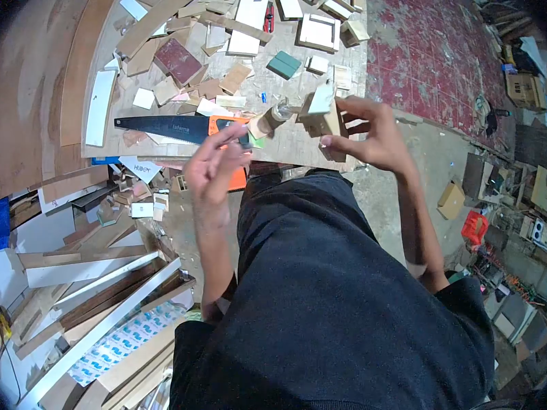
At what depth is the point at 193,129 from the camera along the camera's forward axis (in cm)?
63.3

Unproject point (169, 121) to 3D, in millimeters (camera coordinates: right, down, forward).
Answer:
(-352, -287, 616)

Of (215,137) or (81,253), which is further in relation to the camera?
(81,253)

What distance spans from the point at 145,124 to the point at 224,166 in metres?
0.612

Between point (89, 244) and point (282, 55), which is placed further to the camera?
point (89, 244)

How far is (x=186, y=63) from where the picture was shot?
1.724 feet

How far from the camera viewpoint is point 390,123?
230 millimetres

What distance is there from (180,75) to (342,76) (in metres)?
0.546

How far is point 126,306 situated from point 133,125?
3.991 ft

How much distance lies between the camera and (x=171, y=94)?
0.569m

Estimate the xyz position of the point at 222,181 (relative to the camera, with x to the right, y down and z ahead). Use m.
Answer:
(-0.055, -0.026, 0.225)

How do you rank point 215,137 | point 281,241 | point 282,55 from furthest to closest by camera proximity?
point 282,55 > point 281,241 > point 215,137

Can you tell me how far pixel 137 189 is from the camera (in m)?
1.362

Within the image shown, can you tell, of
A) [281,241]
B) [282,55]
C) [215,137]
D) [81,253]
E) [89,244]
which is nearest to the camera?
[215,137]

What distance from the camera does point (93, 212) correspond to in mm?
1153

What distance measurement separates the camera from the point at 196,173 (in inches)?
9.97

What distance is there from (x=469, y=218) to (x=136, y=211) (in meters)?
3.436

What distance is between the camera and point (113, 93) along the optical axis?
0.550 meters

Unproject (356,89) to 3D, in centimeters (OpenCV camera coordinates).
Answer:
(29.9, -41.9, 63.3)

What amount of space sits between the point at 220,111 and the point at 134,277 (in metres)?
1.433

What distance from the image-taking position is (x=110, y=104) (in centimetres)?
55.0

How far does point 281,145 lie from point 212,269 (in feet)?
1.648
